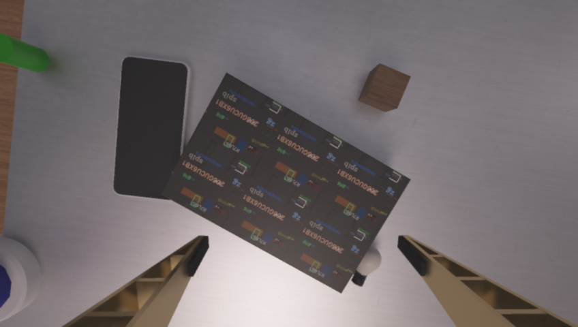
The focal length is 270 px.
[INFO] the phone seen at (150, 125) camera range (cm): 29
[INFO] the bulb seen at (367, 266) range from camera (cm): 28
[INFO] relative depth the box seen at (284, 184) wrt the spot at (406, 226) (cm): -6
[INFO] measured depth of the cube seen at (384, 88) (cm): 26
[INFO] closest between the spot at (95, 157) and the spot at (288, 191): spot at (288, 191)
